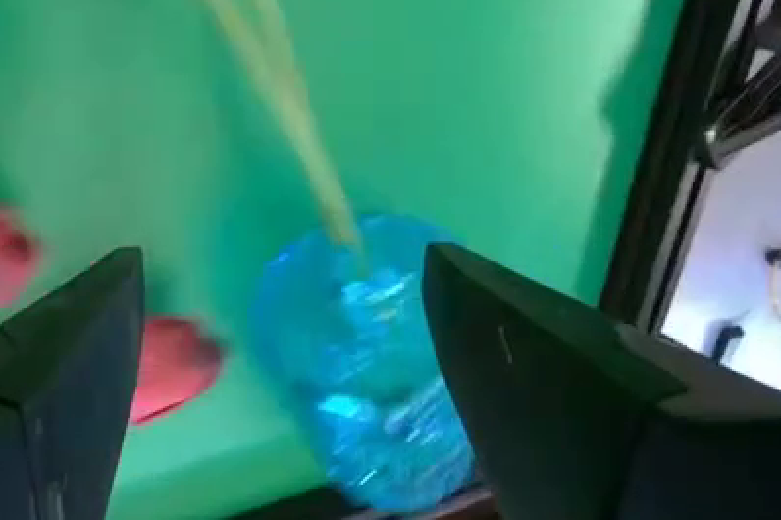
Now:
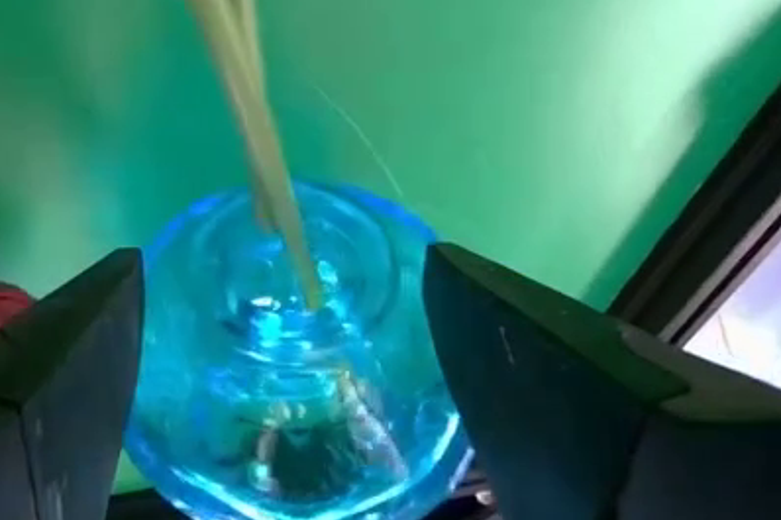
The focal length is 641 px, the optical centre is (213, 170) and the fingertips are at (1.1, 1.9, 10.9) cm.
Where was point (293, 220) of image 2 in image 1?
[353, 233]
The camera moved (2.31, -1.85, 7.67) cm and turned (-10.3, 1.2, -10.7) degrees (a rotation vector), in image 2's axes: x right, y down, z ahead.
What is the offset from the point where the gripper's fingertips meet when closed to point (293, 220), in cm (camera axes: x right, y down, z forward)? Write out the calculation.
In image 1: (353, 233)
Lens distortion: small
Corrected for the turn = (353, 233) rotated by (10.3, -1.2, 10.7) degrees = (335, 142)
Disparity in y = 142 - 220 = -78 px
Pixels from centre = 142 - 170 = -28 px
Depth = (focal length · move down - pixels from centre · move ahead) / disparity = (641 · (-1.85) - (-28) · 7.67) / (-78) = (-1185.85 - (-214.76)) / (-78) = -971.09 / (-78) = 12.4 cm
Right of the camera = (x - centre x) · depth / focal length = (293 - 213) · 12.4 / 641 = 1.5 cm
Down from the camera = (y - centre y) · depth / focal length = (220 - 170) · 12.4 / 641 = 1.0 cm
Offset = (right, down, depth) - fingertips = (1.5, 1.0, 12.4) - (1.1, 1.9, 10.9) = (0.4, -0.9, 1.5) cm
If I closed now, would that point be between the fingertips? no
